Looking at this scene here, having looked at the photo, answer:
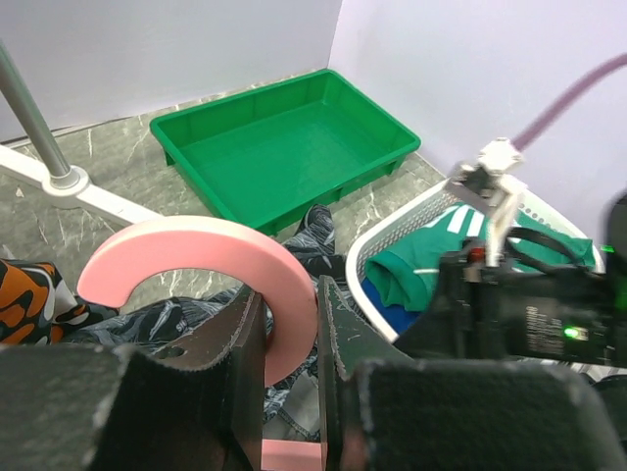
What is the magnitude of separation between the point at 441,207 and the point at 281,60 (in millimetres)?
461

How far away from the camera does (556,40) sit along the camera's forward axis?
0.526 m

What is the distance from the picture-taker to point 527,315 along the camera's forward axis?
0.235m

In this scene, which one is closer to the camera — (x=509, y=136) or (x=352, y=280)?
(x=352, y=280)

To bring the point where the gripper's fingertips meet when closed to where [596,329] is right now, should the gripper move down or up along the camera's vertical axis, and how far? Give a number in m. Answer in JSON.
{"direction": "down", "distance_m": 0.035}

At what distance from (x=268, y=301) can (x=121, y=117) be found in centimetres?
66.1

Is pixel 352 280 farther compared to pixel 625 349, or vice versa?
pixel 352 280

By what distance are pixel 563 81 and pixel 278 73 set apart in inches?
20.30

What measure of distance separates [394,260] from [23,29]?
22.19 inches

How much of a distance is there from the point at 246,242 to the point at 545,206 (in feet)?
1.922

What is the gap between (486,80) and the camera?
0.621 m

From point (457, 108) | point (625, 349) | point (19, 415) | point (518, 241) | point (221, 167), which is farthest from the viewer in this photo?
point (457, 108)

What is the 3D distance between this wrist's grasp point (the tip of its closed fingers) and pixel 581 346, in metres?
0.184

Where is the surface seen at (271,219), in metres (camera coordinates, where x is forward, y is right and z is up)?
(0.490, -0.051, 0.024)

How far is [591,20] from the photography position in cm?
49.0

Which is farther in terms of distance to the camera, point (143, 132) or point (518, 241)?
point (143, 132)

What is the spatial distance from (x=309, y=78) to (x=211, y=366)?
72.7 cm

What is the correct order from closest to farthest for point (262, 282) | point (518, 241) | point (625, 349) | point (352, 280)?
1. point (262, 282)
2. point (625, 349)
3. point (352, 280)
4. point (518, 241)

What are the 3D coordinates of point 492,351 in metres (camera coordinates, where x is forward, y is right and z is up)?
(0.240, 0.114, -0.072)

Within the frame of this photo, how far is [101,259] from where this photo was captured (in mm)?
113

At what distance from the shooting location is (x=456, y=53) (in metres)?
0.639

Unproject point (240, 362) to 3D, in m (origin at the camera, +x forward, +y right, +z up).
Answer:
(0.086, -0.016, -0.028)

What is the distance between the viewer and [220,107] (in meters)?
0.623

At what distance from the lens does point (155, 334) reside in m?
0.405

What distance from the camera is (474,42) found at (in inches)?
23.96

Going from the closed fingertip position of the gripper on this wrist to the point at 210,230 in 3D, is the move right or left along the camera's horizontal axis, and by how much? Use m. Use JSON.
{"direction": "left", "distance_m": 0.024}

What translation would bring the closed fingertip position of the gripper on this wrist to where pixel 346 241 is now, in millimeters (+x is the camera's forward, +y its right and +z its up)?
(421, 56, 12)
